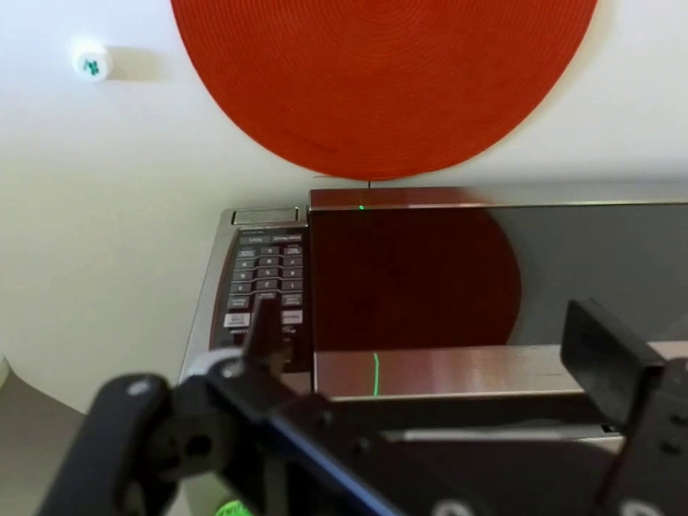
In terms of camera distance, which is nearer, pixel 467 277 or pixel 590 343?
pixel 590 343

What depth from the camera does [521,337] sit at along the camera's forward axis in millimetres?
355

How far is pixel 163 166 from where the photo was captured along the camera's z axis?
1.747ft

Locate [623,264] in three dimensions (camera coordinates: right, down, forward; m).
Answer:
(0.228, 0.005, 0.437)

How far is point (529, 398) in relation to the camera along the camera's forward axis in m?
0.316

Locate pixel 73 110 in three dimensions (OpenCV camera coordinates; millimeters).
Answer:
(-260, -142, 496)

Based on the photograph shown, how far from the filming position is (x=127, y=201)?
1.813 ft

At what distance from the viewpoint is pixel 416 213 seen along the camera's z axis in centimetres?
49.3

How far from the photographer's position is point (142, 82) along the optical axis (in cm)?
48.6

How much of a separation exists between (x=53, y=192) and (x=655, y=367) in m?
0.570

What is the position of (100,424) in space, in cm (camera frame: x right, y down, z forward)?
(-4.5, 3.1, 9.5)

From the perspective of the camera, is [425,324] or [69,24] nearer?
[425,324]

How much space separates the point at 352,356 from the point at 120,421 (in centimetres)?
25.1

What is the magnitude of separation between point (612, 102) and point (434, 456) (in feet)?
1.769

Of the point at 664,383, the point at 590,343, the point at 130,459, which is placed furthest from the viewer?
the point at 590,343

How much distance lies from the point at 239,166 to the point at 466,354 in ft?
1.028

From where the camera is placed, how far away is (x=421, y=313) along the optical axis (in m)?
0.377

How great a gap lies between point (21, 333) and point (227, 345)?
0.429 m

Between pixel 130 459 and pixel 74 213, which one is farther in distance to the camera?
pixel 74 213

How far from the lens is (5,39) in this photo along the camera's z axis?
458 mm

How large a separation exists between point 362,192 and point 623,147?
0.279 metres

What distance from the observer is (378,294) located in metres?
0.396

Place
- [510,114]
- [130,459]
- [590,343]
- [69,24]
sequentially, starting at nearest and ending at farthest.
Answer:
[130,459], [590,343], [69,24], [510,114]
